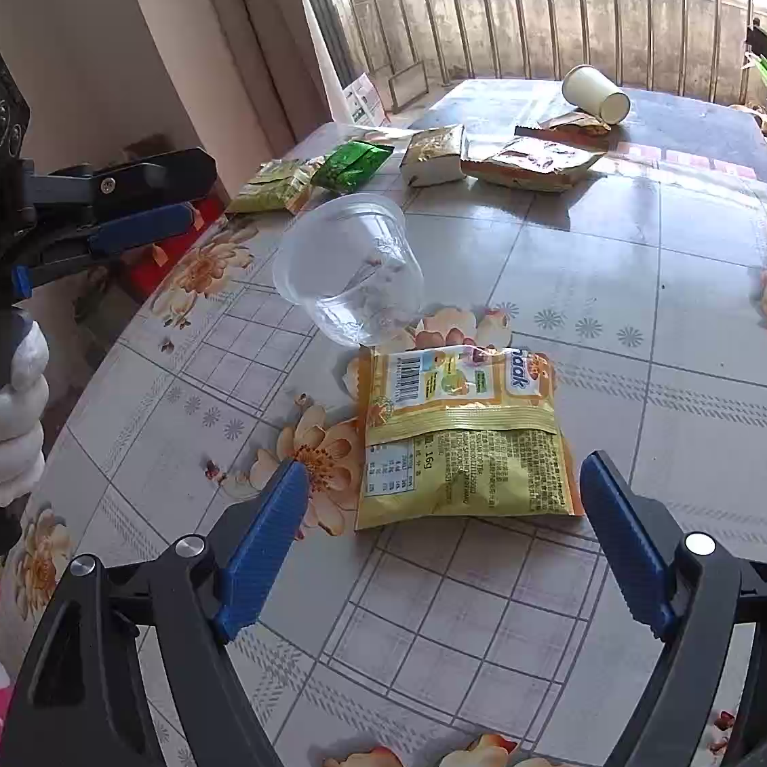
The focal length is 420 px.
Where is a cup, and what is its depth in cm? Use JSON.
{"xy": [351, 273], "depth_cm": 19.7}
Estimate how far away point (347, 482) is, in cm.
19.4
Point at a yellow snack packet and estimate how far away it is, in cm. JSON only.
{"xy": [466, 443], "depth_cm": 16.4}
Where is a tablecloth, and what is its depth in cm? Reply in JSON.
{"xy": [650, 327], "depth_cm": 21.6}
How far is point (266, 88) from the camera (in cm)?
94.5
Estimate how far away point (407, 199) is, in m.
0.34
